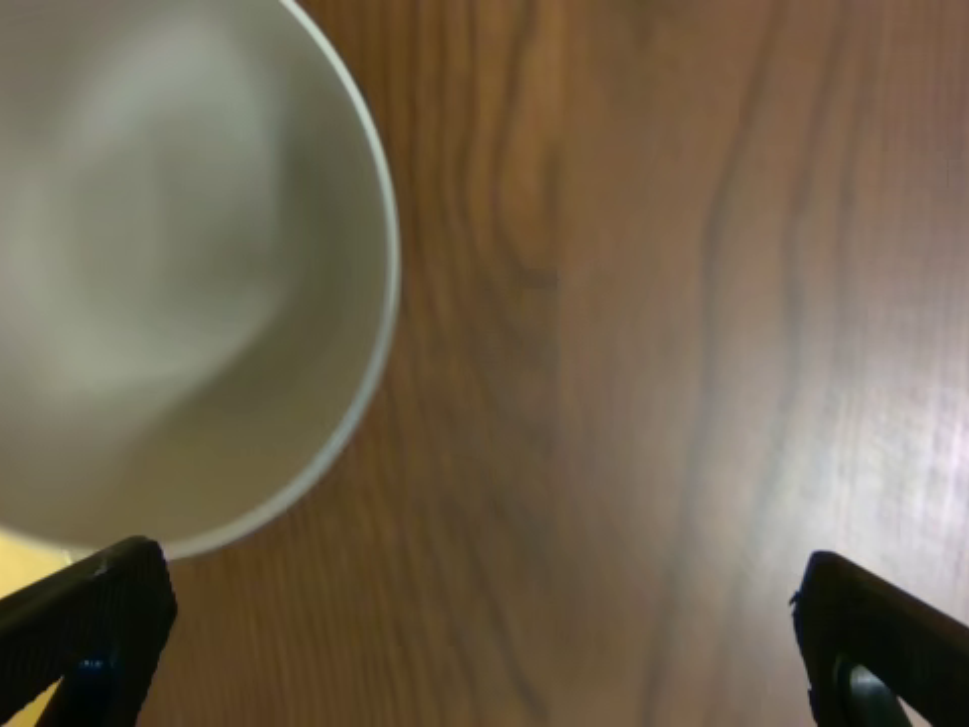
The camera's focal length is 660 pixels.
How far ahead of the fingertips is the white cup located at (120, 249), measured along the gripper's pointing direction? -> The axial distance from the jaws to the white cup located at (120, 249) is 0.156 meters.
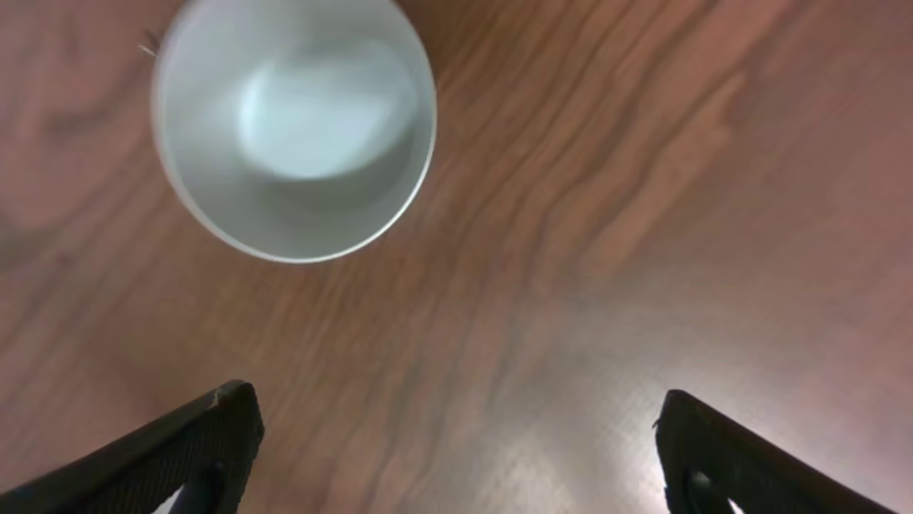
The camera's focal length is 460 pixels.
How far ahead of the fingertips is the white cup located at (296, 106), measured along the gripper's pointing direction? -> The axial distance from the jaws to the white cup located at (296, 106) is 0.167 meters.
